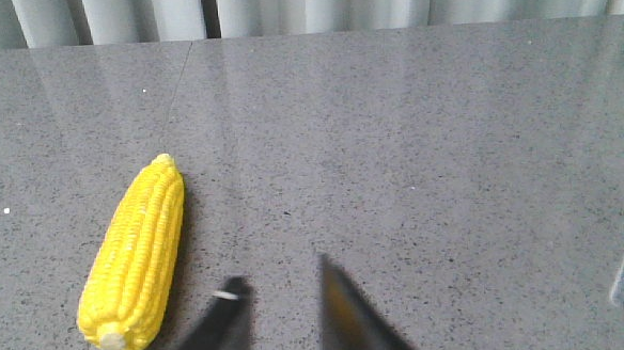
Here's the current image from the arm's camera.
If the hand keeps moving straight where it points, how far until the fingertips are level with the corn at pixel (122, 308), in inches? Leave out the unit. 5.8
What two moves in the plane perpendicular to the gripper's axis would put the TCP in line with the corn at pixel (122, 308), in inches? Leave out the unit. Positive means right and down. -3.6, 4.1
